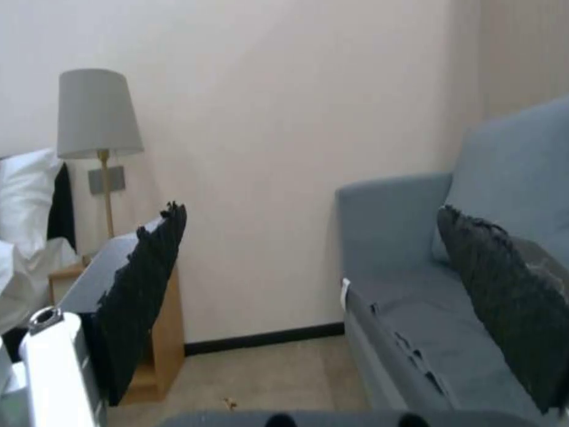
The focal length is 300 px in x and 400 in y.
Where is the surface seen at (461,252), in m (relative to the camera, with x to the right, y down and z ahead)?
(0.061, 0.010, 0.103)

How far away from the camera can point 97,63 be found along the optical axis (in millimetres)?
1475

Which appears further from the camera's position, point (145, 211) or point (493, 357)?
point (145, 211)

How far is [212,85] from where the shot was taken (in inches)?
58.49

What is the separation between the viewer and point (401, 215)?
1343 mm

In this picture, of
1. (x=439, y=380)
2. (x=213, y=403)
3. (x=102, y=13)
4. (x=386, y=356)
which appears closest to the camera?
(x=439, y=380)

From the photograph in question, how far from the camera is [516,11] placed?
1.265 metres

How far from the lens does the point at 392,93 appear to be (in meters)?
1.491

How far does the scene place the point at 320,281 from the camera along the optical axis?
153.6 centimetres

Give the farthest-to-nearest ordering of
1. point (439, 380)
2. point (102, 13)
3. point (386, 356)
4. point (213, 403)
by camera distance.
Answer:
point (102, 13), point (213, 403), point (386, 356), point (439, 380)

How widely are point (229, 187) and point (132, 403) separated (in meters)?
0.827

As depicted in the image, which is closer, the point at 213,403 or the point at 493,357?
the point at 493,357

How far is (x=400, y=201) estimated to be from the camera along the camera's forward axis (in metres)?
1.348

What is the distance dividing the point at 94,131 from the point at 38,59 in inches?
25.01

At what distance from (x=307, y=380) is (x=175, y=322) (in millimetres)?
665

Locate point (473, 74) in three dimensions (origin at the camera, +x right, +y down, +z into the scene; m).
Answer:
(0.945, -0.520, 1.485)

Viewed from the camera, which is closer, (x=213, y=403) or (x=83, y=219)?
(x=213, y=403)

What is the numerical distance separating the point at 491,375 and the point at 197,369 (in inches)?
47.98

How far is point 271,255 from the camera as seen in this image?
1.529 m

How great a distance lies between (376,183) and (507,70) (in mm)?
692

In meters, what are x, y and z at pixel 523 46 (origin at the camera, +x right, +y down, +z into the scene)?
(0.999, -0.524, 1.246)

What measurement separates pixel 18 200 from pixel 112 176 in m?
0.368

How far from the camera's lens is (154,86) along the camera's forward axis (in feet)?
4.873
